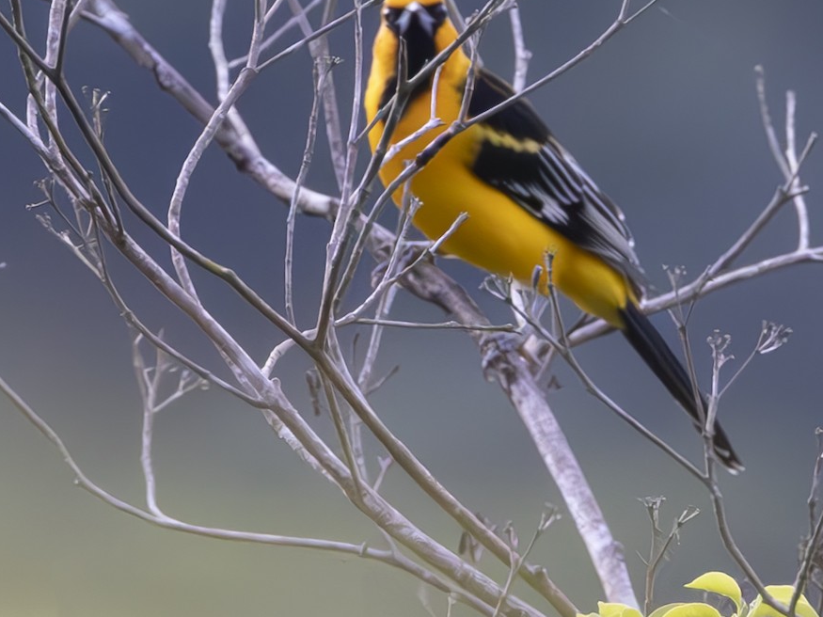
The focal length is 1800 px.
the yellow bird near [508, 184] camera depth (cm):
58.7
